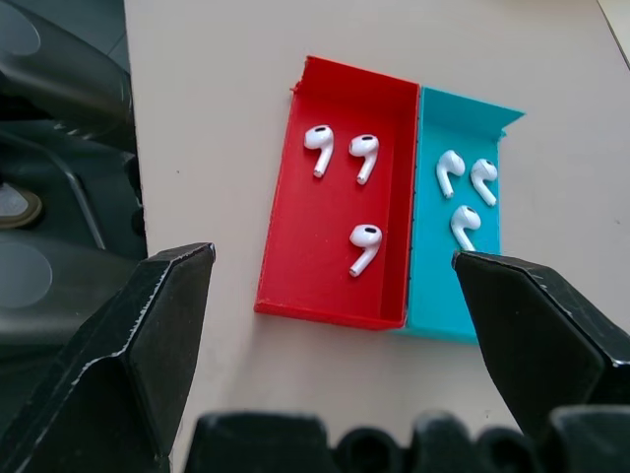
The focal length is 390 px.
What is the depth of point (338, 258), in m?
0.228
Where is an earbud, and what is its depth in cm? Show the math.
Location: (366, 236)
Edge pixels: (365, 225), (365, 267)
Apparent size = 267 - 225 = 42 px
Actual size ≈ 2.5 cm
Depth = focal length × actual size / apparent size = 390 × 2.5 / 42 = 23.2 cm
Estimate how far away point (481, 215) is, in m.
0.256
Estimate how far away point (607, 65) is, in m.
0.341
